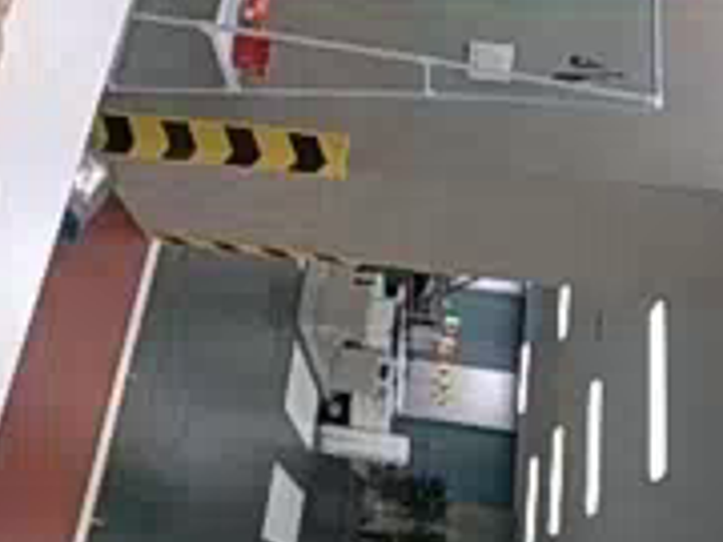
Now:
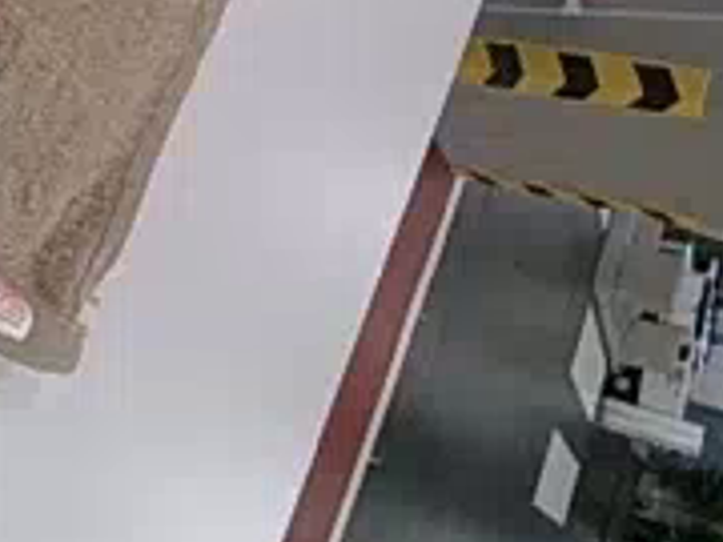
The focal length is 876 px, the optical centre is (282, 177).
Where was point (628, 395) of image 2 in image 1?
[341, 419]
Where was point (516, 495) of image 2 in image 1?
[245, 533]
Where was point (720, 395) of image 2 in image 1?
[422, 405]
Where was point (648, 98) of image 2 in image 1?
[302, 162]
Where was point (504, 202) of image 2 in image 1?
[199, 259]
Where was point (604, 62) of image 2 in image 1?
[263, 133]
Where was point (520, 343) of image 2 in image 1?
[232, 386]
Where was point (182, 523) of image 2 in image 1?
out of view
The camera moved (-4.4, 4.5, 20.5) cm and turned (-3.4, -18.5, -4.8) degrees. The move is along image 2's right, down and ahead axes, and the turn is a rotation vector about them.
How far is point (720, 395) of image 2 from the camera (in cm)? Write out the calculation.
Match in image 1: (422, 405)
Lens distortion: small
With the camera's turn undone = (422, 405) rotated by (3.4, 18.5, 4.8) degrees = (714, 396)
Parallax in x = 714 - 720 = -6 px, too small to triangulate
Depth by eye ~ 1281.1 cm
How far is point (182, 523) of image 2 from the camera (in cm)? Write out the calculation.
Match in image 1: out of view, so can't triangulate
Depth by eye ~ 34.2 cm
